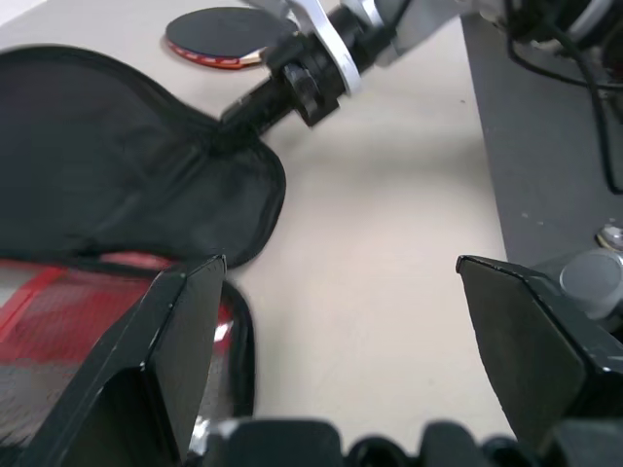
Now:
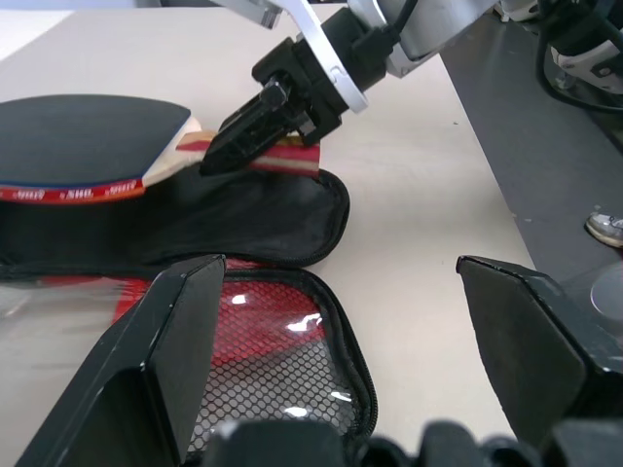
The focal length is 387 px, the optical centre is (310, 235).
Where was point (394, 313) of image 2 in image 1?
[370, 241]
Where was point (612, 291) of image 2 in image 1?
[581, 271]
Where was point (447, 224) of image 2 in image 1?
[433, 180]
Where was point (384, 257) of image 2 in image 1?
[371, 198]
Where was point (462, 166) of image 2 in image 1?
[460, 135]
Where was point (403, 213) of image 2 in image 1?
[397, 166]
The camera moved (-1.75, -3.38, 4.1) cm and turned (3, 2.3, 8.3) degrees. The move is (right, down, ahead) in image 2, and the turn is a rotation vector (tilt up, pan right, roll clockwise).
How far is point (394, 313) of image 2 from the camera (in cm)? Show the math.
Same point in image 1: (370, 241)
Lens distortion: small
With the camera's turn undone = (370, 241) rotated by (-3, -2.3, -8.3) degrees = (356, 254)
Disparity in y = 254 - 313 = -59 px
Pixels from centre = 254 - 235 = 19 px
Depth = (focal length * move down - pixels from centre * move ahead) / disparity = (387 * (-3.38) - 19 * 4.1) / (-59) = (-1308.06 - 77.9) / (-59) = -1385.96 / (-59) = 23.5 cm
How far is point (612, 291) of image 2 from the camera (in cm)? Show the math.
Same point in image 1: (581, 271)
Lens distortion: too large to triangulate
Estimated depth ≈ 34.4 cm
